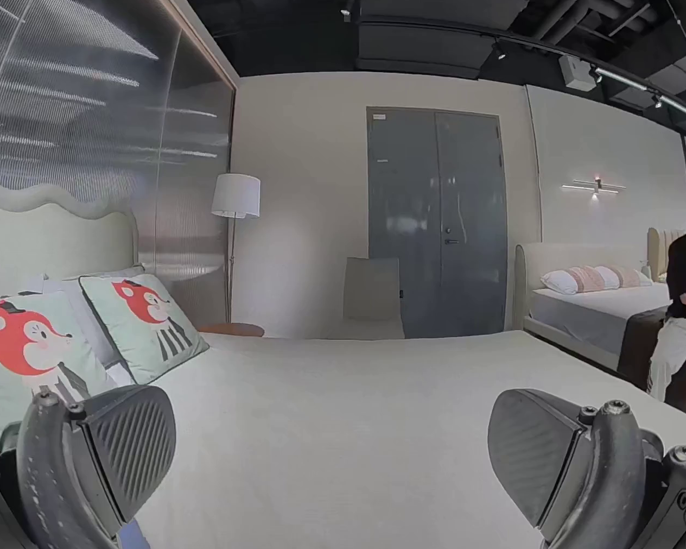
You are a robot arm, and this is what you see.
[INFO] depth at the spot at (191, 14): 154.9 cm
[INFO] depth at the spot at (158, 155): 161.1 cm
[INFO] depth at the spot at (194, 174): 213.5 cm
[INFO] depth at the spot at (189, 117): 193.7 cm
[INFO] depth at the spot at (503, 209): 285.6 cm
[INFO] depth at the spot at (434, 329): 297.9 cm
